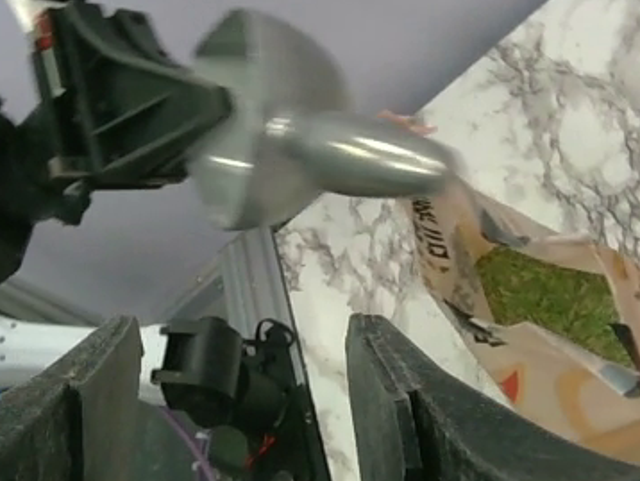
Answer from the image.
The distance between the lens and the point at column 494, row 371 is 0.406 meters.
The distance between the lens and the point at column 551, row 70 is 0.705 meters.
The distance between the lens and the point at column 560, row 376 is 0.374 meters.
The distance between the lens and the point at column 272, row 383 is 0.711 meters.
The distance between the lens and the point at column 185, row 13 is 0.723 meters.
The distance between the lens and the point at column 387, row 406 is 0.109 meters.
